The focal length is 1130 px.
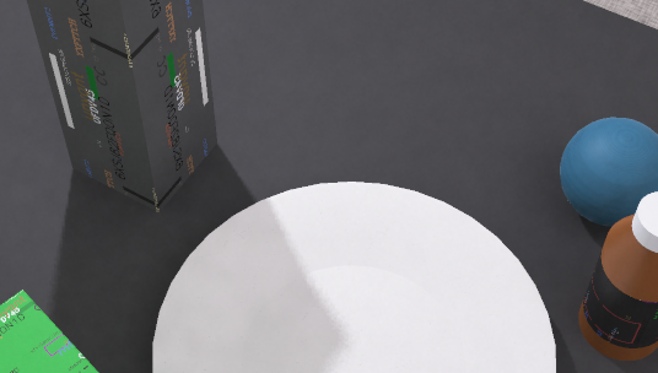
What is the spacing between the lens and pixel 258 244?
2.212 ft

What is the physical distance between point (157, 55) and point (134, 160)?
82mm

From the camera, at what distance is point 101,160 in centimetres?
69.5

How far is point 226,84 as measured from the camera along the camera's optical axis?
0.769m

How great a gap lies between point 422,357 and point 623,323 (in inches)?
4.42

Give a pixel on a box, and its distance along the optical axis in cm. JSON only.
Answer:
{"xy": [118, 17], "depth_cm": 56.9}

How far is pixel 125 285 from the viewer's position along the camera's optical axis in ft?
2.212

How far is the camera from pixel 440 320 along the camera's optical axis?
0.658 m

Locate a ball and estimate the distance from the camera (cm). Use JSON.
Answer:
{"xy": [614, 168], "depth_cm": 65.5}

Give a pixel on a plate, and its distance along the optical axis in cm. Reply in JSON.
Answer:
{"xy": [354, 329], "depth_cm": 65.4}

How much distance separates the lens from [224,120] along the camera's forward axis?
75.0cm

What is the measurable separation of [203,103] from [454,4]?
22.5cm

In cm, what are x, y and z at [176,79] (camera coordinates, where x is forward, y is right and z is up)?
(64.7, -8.8, 6.2)

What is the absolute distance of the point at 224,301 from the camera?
2.151 ft

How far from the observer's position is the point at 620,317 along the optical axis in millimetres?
616

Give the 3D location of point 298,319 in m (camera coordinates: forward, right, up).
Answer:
(0.657, -0.017, -0.077)
